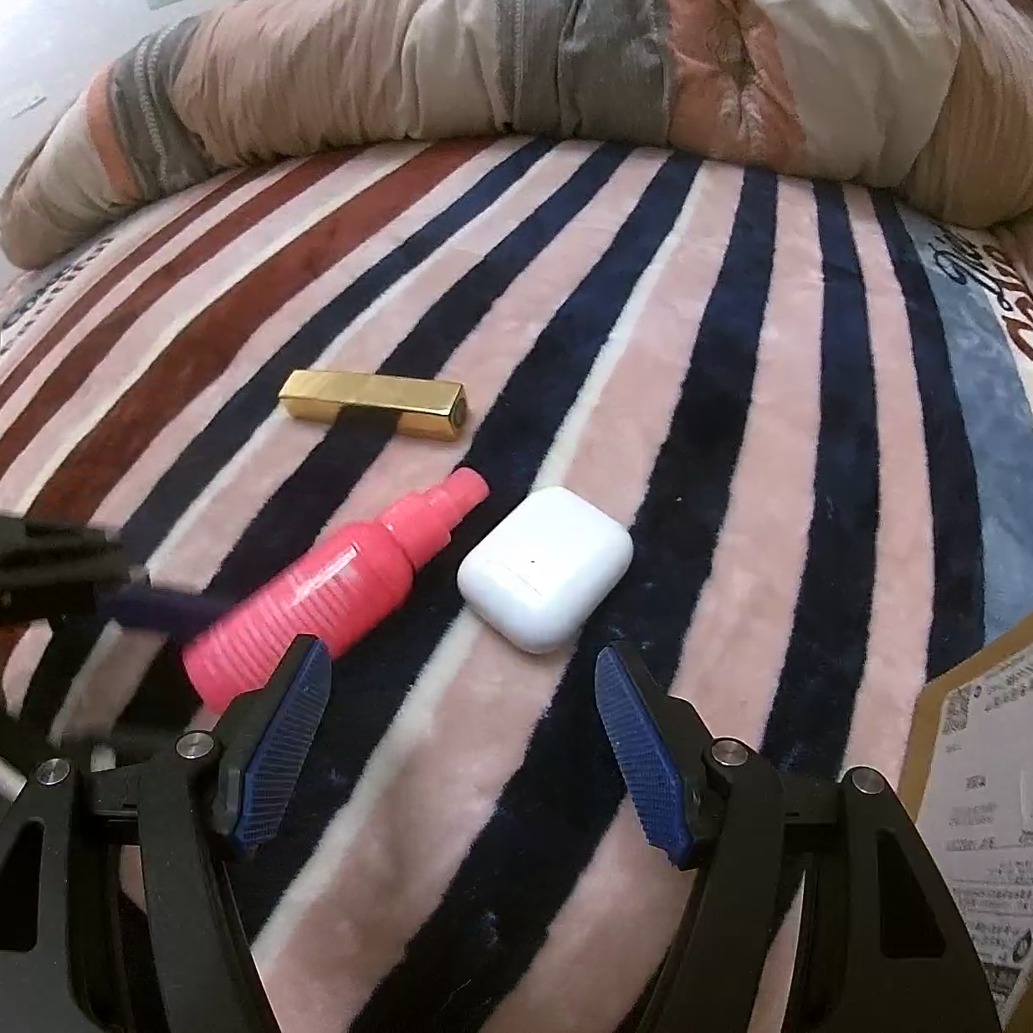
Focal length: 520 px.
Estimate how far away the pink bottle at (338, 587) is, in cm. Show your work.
Actual span ≈ 3.2 cm
Edges: (309, 549), (371, 629)
Apparent span = √((371 - 309)² + (629 - 549)²) = 101 px
Distance from the camera = focal length · actual span / apparent span = 520 · 3.2 / 101 = 16.5 cm
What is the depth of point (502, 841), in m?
0.12
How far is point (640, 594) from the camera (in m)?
0.16
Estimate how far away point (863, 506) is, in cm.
15.6
